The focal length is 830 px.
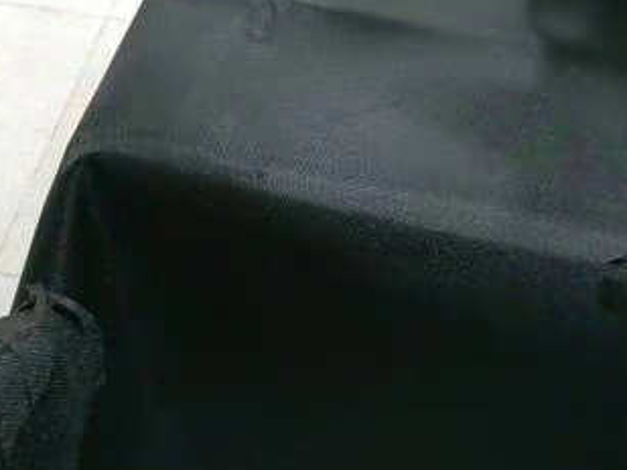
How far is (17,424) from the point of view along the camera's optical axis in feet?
0.247

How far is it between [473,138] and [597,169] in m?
0.028

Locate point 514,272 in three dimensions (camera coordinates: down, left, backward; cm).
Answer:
(0.8, -4.2, -17.5)

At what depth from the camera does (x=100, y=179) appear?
177 mm

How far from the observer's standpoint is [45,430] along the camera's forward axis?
0.081 metres

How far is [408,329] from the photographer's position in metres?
0.185

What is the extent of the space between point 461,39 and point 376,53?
24mm

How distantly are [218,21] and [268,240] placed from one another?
63mm

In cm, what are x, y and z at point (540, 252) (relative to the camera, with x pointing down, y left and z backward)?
(0.4, -4.7, -17.3)

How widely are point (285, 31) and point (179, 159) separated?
5.1cm

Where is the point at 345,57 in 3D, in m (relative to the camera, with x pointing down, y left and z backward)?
(-0.043, -0.008, -0.202)

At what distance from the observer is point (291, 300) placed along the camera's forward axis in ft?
0.614

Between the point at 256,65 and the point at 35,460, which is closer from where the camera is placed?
the point at 35,460

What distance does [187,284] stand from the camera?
18.9 centimetres

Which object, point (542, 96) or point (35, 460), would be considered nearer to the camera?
point (35, 460)

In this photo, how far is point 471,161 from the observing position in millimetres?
183

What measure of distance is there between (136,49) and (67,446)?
0.420 ft

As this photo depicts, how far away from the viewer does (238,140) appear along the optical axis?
180 mm

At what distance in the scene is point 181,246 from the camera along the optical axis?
184 millimetres

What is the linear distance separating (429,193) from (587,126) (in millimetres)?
44
